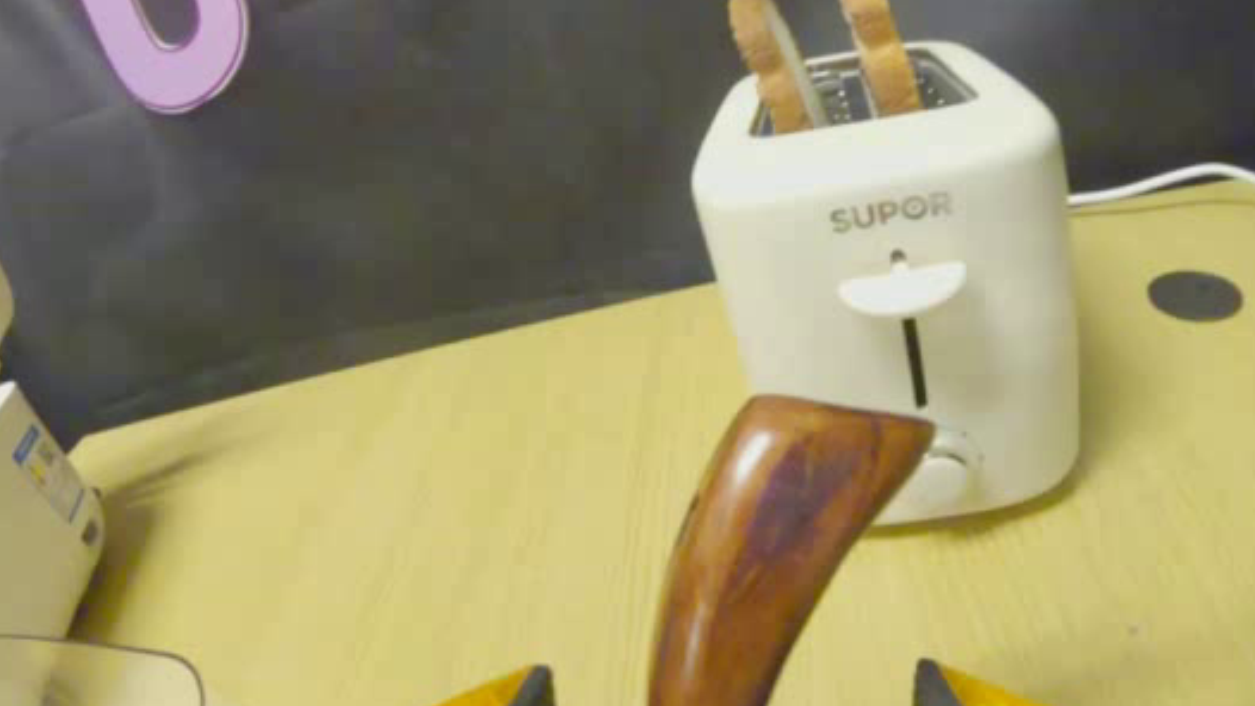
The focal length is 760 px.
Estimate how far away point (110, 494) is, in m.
0.503
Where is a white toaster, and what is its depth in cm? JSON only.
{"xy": [881, 220], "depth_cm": 22.0}
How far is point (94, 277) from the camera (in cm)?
61.8
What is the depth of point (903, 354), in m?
0.246
